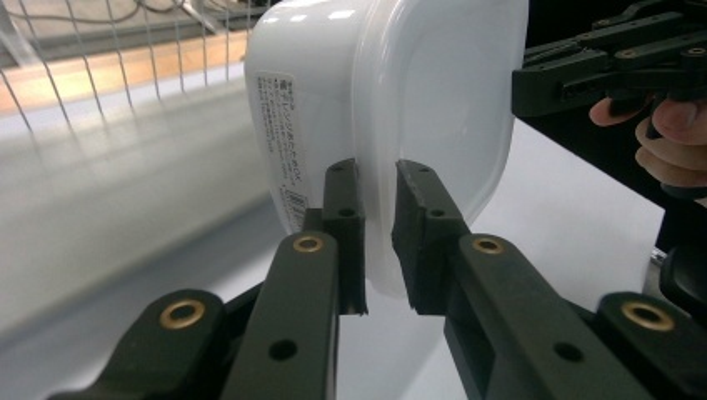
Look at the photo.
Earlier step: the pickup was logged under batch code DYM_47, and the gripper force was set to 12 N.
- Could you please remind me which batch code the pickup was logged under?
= DYM_47
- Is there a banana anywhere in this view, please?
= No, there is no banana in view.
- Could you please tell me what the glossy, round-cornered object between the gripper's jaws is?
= A plastic container
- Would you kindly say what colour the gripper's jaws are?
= The gripper's jaws are black.
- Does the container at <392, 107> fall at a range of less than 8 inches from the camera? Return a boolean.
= true
